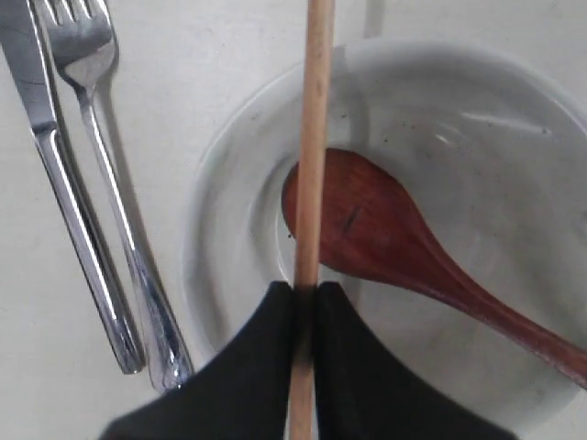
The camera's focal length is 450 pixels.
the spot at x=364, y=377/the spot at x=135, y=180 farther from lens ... the spot at x=135, y=180
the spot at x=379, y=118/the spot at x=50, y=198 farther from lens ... the spot at x=50, y=198
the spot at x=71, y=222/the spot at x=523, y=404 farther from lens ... the spot at x=71, y=222
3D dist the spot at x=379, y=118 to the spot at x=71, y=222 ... 0.133 metres
